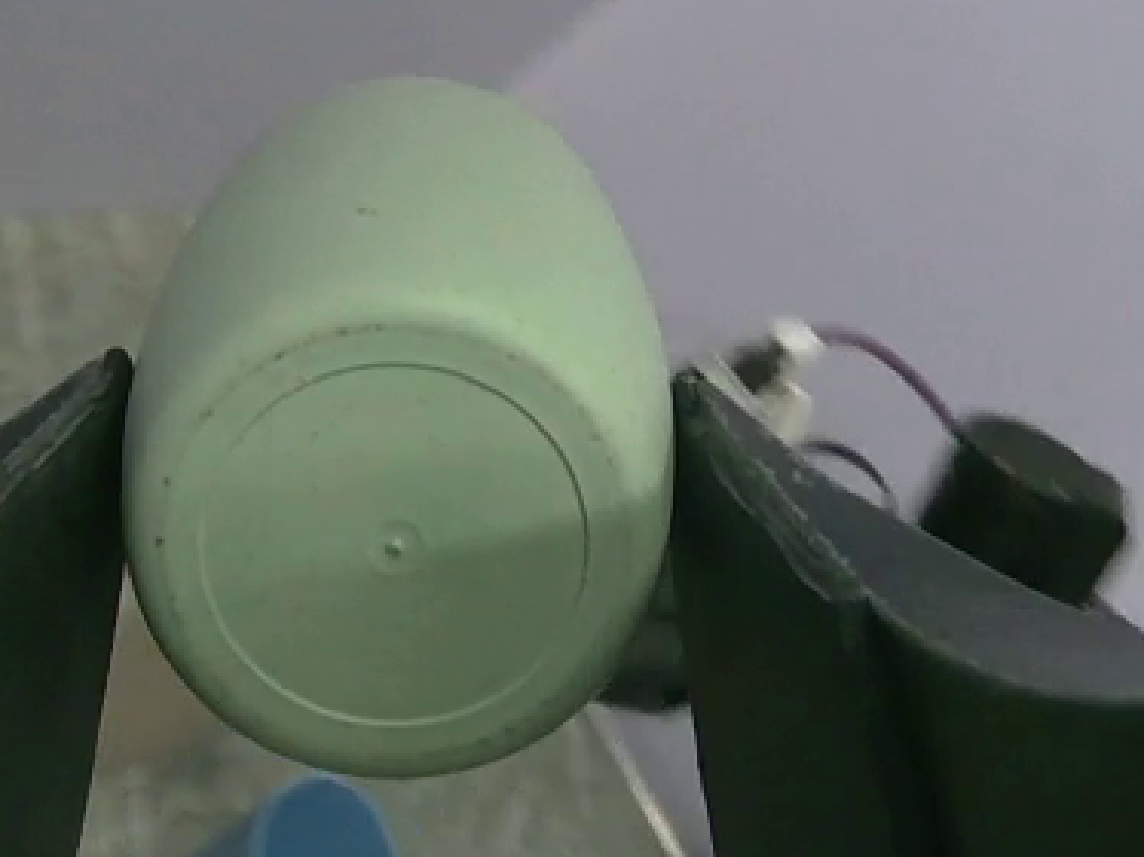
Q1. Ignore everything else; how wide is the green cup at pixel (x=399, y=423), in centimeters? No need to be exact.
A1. About 5 cm

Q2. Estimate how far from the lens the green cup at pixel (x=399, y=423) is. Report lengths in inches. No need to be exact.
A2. About 4 in

